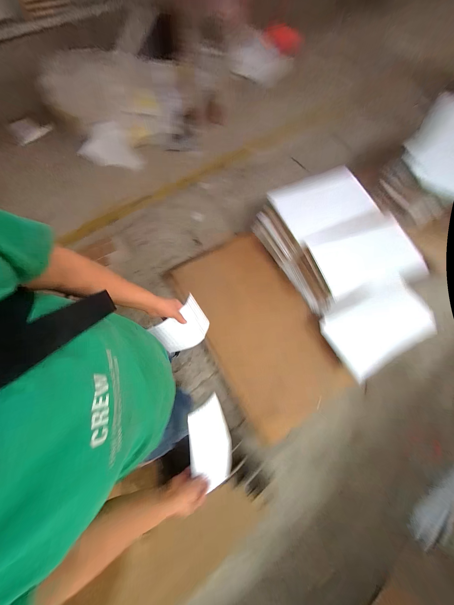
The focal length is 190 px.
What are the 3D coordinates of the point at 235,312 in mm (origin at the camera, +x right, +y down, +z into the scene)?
(68, 79, 1465)

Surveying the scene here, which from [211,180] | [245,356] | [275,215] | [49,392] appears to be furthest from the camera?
[211,180]

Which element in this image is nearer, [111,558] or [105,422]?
[105,422]

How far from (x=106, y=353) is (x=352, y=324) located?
1.32 m

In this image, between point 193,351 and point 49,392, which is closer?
point 49,392

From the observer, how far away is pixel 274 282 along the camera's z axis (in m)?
1.39

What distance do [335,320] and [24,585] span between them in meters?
1.31

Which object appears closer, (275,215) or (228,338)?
(275,215)

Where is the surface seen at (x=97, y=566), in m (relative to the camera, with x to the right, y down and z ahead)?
(-0.186, 0.378, 0.278)

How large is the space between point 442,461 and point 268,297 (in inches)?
57.75

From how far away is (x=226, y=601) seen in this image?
1.06 m

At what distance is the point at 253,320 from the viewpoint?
1427mm

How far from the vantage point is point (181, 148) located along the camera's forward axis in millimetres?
2147

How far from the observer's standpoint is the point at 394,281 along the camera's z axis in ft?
3.84

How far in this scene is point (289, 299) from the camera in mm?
1348

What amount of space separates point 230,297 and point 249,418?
0.81 meters

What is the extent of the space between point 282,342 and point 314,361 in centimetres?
22.8

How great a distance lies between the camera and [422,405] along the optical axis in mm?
1451

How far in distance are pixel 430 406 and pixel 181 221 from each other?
2469mm

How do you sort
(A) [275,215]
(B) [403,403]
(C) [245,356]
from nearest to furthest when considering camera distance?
(A) [275,215], (C) [245,356], (B) [403,403]

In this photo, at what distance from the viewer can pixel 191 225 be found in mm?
1753

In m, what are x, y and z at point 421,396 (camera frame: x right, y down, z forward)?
(1.486, 0.719, 1.481)

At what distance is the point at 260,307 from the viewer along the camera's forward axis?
143.3 cm
